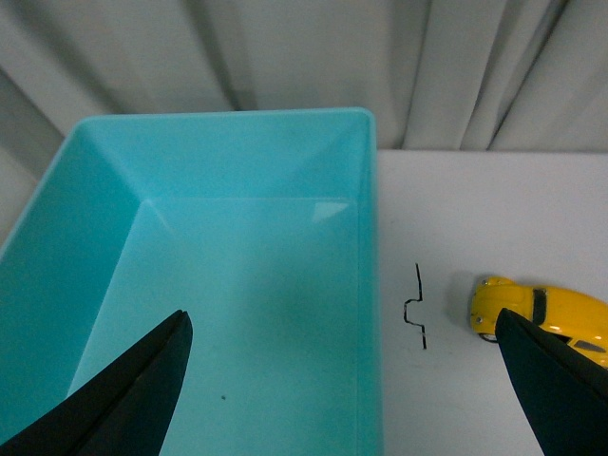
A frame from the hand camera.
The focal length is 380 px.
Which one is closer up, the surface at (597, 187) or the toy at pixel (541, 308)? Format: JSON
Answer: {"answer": "toy at pixel (541, 308)"}
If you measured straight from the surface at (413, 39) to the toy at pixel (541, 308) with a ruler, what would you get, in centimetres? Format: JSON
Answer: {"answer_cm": 21.7}
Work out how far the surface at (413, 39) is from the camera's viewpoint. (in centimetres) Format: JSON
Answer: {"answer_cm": 28.8}
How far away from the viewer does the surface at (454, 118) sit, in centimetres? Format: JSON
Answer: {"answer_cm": 33.4}
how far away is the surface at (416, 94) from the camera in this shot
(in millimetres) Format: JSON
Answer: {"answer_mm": 324}
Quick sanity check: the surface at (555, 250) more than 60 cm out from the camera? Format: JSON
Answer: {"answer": false}
